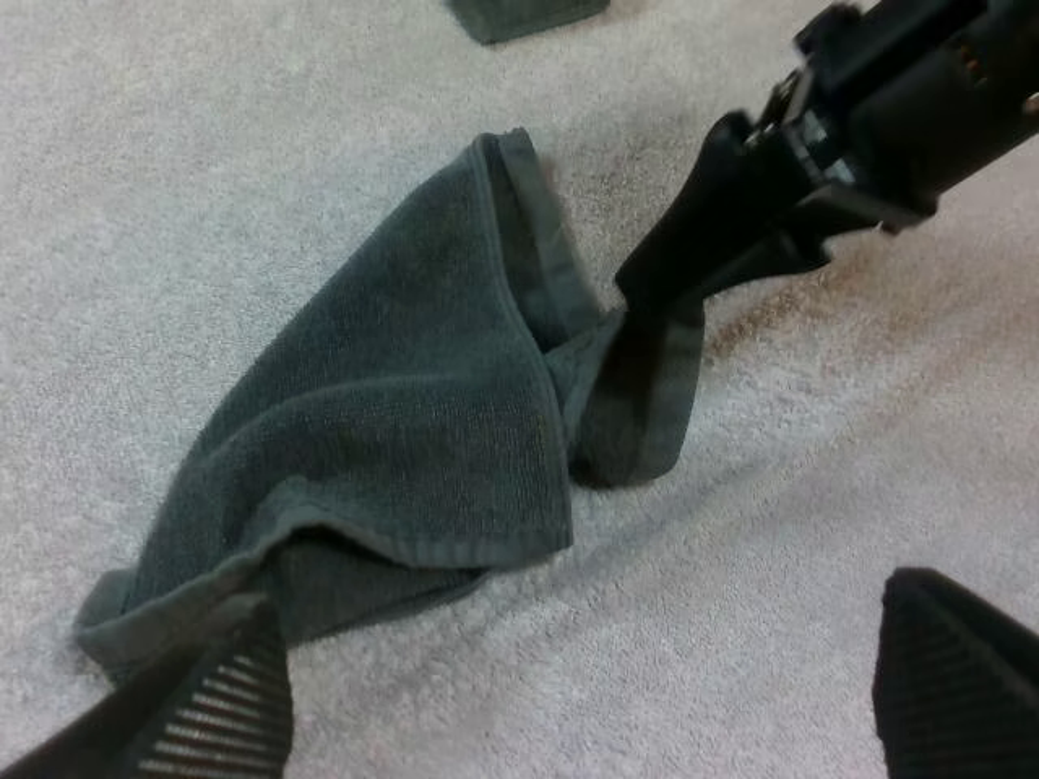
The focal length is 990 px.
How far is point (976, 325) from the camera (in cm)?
49.7
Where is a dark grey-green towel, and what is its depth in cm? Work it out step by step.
Position in the image: (387, 455)
Edge pixels: (269, 347), (463, 591)
Apparent size = sqrt((463 - 269)**2 + (591 - 347)**2) = 312 px
True size ~ 11.9 cm
Distance from the camera = focal length * true size / apparent size = 990 * 11.9 / 312 = 37.8 cm
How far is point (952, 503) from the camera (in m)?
0.439
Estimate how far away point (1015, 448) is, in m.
0.463
